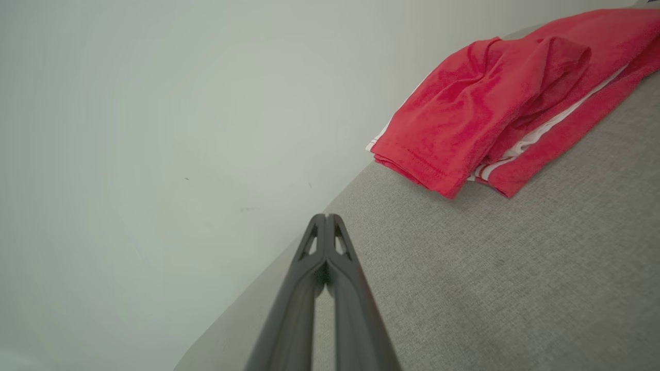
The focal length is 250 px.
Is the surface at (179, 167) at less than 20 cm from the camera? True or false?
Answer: false
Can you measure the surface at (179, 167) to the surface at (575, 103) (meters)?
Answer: About 0.642 m apart.
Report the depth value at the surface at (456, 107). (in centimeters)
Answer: Estimated at 22.6 cm.
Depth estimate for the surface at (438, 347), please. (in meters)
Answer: Maybe 0.170 m.
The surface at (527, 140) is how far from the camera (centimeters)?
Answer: The depth is 19.5 cm.
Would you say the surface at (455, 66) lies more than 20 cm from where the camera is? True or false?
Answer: true
